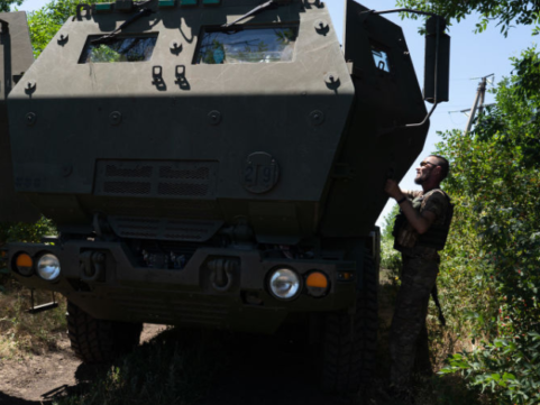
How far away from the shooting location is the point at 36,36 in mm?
15969

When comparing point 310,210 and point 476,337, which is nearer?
point 310,210

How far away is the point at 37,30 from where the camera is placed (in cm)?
1649

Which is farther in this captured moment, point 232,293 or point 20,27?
point 20,27

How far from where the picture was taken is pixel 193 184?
3.82 meters

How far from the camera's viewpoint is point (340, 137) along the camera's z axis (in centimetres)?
363

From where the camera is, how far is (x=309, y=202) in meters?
3.63

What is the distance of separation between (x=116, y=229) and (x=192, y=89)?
1.07 m

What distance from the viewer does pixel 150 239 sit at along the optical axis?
13.4 feet

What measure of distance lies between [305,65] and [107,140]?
1357mm

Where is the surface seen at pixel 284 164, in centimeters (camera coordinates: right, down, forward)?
(9, -23, 368)

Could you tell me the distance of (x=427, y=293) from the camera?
468 cm

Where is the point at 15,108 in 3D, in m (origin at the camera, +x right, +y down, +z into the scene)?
(-1.71, -0.63, 4.11)

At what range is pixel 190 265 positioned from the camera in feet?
12.0

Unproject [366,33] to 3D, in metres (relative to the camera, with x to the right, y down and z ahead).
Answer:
(0.66, -1.17, 4.30)

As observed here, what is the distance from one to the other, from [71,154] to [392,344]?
273 cm

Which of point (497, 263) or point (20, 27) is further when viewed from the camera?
point (20, 27)

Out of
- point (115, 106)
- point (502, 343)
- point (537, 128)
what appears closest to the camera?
point (502, 343)

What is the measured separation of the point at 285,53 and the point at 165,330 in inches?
141

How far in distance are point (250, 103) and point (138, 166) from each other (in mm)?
833

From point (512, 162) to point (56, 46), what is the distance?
408 cm

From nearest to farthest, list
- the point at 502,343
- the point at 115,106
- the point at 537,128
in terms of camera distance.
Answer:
the point at 502,343
the point at 115,106
the point at 537,128

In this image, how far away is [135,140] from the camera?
3.92 metres
